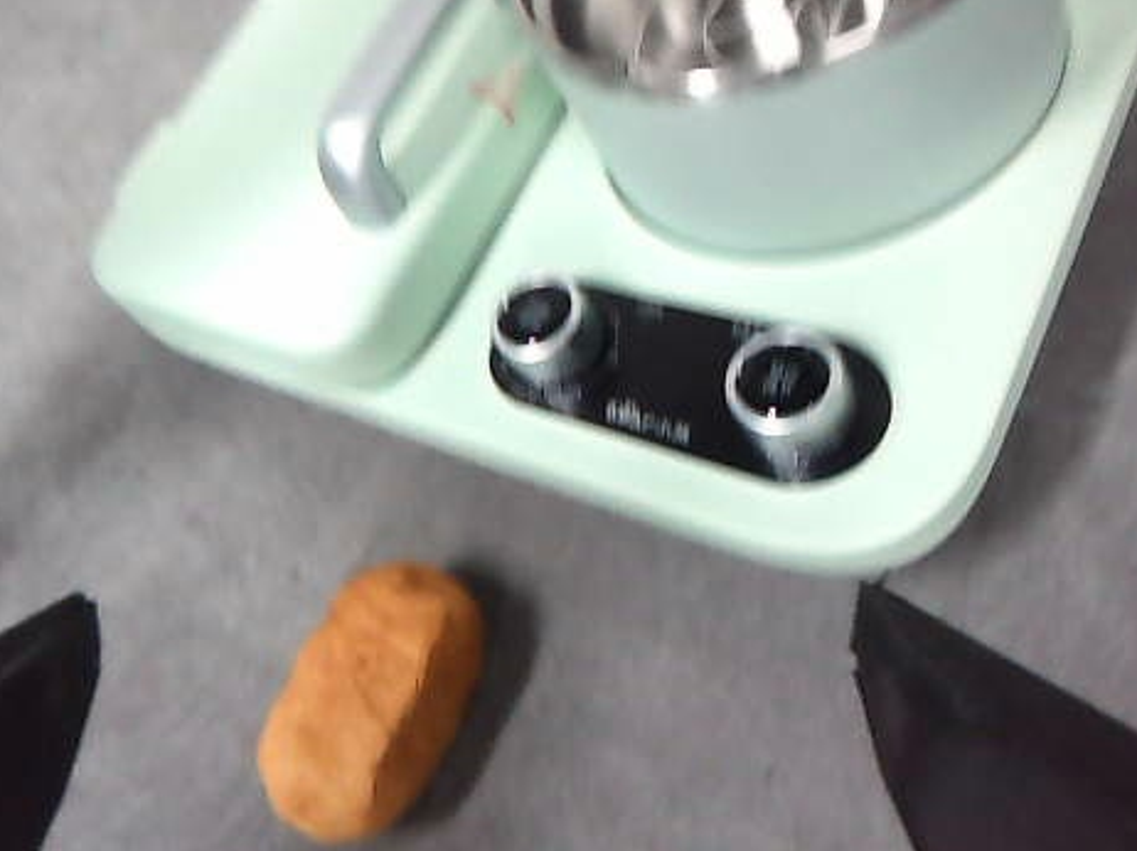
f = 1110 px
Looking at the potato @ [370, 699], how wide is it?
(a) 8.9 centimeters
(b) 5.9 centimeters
(b)
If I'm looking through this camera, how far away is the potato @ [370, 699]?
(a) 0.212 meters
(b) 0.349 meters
(b)
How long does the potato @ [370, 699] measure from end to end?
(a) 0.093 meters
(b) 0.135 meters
(a)
